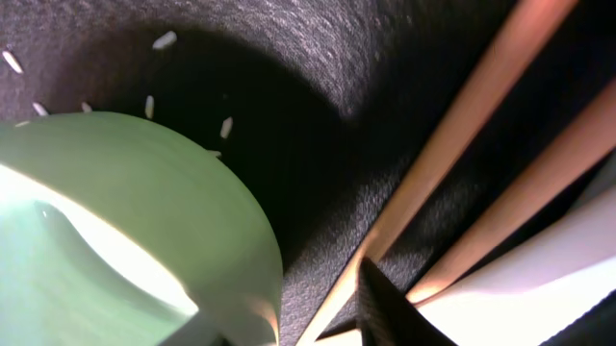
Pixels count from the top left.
measured depth of the white spoon @ (526, 294) (cm): 7.9
deeper of the surface at (314, 257) and the surface at (484, 94): surface at (314, 257)
measured distance the white spoon @ (526, 294) to the surface at (145, 124) (cm): 11.0
distance between the surface at (484, 94) and the surface at (512, 67) (cm): 0.7
closer to camera (the surface at (512, 67) vs the surface at (70, 41)): surface at (512, 67)
depth reading for the surface at (295, 214) (cm): 9.6
viewer distance to the surface at (145, 124) (cm): 8.7
